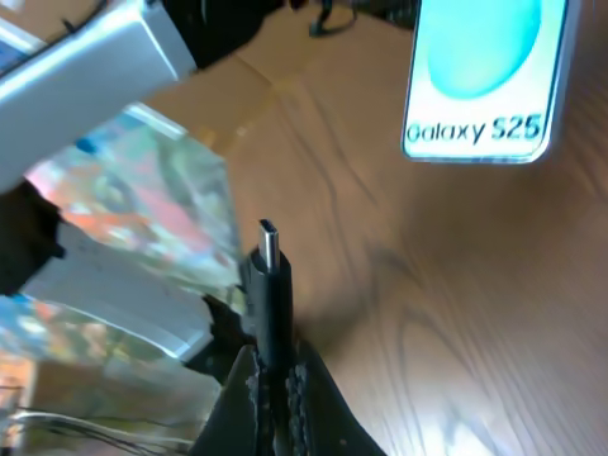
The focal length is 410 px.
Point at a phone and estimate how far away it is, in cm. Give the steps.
Pixel: (494, 44)
Edges: (409, 76), (565, 82)
Span in pixels = sqrt((565 - 409)^2 + (82 - 76)^2) = 156 px
Actual span: about 6.8 cm
Depth = focal length * actual span / span in pixels = 410 * 6.8 / 156 = 17.9 cm
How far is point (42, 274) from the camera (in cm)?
33.7
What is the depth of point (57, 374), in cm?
156.3
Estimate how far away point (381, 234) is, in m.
0.540
